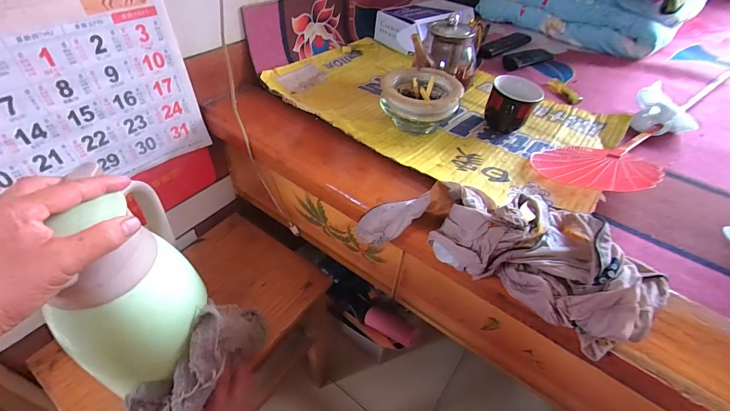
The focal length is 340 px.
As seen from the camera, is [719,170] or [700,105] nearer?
[719,170]

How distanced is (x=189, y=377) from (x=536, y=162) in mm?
489

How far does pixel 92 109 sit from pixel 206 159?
0.173 metres

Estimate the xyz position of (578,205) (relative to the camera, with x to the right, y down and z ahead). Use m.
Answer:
(0.258, 0.000, 0.416)

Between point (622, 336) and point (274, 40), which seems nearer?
point (622, 336)

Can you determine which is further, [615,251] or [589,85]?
[589,85]

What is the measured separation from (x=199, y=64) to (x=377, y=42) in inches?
14.44

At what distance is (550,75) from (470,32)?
0.258m

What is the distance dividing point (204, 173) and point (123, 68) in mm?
195

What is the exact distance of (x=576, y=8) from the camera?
804 millimetres

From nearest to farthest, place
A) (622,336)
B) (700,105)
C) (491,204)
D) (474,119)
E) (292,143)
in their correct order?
(622,336) → (491,204) → (292,143) → (474,119) → (700,105)

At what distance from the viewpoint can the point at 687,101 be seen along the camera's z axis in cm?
65.3

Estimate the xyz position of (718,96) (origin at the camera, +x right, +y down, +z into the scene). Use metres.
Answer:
(0.689, -0.213, 0.671)

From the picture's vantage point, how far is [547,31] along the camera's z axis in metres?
0.841

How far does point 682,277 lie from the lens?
0.345m

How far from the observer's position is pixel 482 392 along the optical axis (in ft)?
2.458

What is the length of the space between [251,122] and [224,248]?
0.802 ft

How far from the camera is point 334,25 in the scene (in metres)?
0.657

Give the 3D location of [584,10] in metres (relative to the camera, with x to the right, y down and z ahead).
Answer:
(0.507, -0.450, 0.795)

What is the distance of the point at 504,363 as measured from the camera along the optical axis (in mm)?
424

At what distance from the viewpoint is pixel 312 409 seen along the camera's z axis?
0.822 m

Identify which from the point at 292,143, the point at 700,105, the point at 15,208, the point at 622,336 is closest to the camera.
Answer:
the point at 15,208

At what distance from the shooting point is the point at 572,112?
575mm
